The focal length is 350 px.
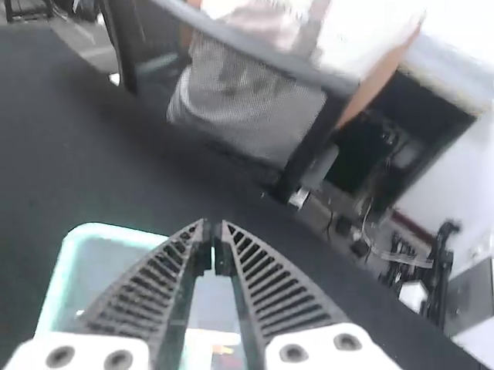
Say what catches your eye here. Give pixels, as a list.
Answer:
- pouch (85,261)

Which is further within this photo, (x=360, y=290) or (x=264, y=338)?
(x=360, y=290)

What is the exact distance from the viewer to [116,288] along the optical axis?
0.096m

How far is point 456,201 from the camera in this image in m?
1.503

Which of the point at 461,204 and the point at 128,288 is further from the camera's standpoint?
the point at 461,204

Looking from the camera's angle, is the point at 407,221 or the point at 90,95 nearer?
the point at 90,95

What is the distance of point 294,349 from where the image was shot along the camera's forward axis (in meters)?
0.079

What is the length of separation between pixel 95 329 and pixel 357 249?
1.429m

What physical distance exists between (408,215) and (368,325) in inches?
53.71

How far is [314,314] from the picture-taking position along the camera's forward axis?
0.088 metres

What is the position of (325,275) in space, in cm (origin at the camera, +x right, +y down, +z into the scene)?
(10.6, 12.0, 44.4)

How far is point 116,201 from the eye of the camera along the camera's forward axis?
426mm

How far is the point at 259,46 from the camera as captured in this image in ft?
1.416

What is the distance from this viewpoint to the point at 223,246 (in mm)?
122

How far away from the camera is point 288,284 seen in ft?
0.323

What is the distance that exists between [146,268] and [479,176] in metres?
1.629

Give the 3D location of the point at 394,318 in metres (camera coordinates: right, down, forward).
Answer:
(0.187, 0.169, 0.432)

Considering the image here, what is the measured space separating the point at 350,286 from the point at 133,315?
0.407 meters
